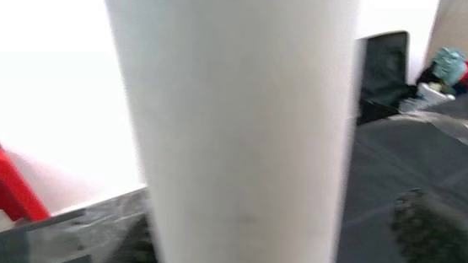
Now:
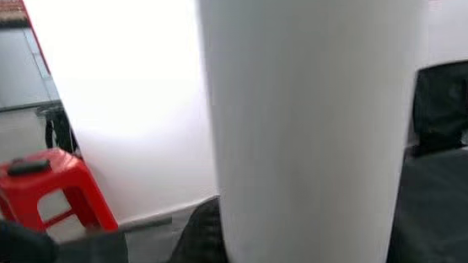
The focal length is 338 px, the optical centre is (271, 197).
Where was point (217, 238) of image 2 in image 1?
on the gripper
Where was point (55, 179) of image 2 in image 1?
out of view
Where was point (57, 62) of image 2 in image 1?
out of view
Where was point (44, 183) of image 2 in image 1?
out of view
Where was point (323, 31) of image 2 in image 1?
out of view
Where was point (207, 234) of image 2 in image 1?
on the gripper
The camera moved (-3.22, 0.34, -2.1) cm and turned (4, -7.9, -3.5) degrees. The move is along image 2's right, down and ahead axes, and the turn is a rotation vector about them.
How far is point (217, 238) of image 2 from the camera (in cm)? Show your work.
Match in image 1: it moves with the camera, so can't triangulate
Depth by eye ≈ 6.8 cm
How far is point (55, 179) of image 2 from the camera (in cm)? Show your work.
Match in image 1: out of view, so can't triangulate
Depth by eye ≈ 108.9 cm
